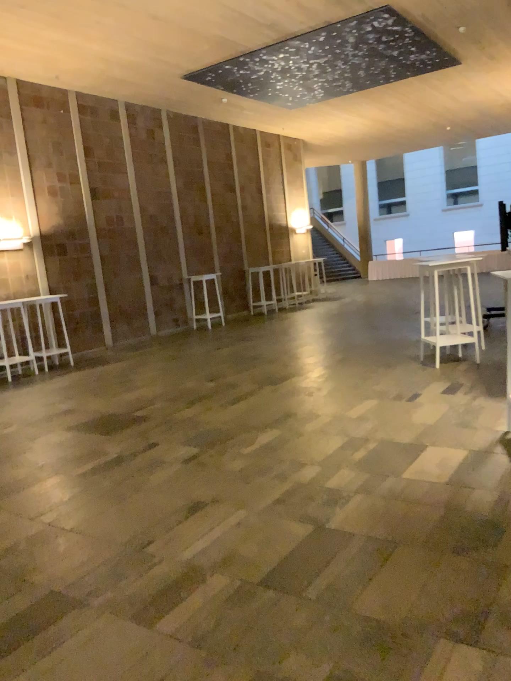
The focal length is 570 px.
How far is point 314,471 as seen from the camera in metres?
3.79

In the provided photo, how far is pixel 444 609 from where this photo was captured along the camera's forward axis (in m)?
2.28

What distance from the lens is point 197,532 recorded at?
10.2 ft

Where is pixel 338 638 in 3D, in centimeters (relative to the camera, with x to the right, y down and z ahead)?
(32, 116, 217)

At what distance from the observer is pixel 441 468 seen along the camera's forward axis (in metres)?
3.62

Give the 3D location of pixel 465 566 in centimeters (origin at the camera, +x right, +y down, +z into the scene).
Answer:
(95, 105, 256)

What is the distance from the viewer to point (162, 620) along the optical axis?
2393mm

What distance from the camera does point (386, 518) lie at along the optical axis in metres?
3.06

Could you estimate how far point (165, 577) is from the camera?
8.87ft

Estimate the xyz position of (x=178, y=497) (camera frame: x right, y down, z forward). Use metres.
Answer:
(-0.48, 1.03, 3.58)

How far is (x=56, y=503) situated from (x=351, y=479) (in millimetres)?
1916

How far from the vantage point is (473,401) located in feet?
16.0

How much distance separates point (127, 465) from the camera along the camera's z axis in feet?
13.9

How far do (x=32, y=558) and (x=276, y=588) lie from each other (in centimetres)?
136

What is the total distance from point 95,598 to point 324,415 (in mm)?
2743

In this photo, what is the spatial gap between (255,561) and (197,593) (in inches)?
13.6
